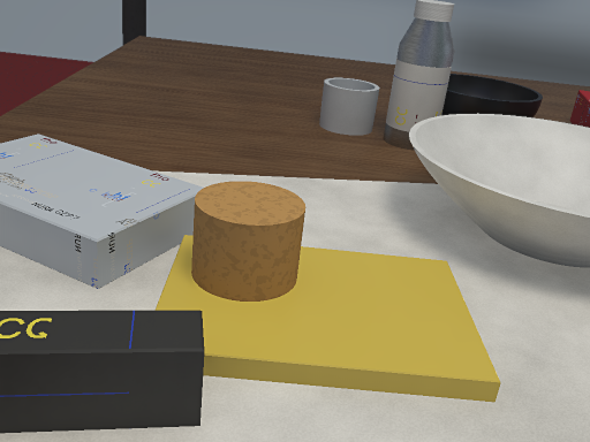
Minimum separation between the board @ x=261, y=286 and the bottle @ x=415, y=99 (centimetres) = 22.4
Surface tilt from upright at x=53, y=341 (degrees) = 90
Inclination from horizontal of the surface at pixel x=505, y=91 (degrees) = 81
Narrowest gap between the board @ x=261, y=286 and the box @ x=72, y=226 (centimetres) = 0.6
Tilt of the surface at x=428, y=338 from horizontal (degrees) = 0
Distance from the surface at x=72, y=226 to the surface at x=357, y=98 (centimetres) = 31.8
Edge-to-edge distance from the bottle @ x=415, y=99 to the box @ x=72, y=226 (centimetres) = 24.1
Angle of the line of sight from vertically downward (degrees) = 66
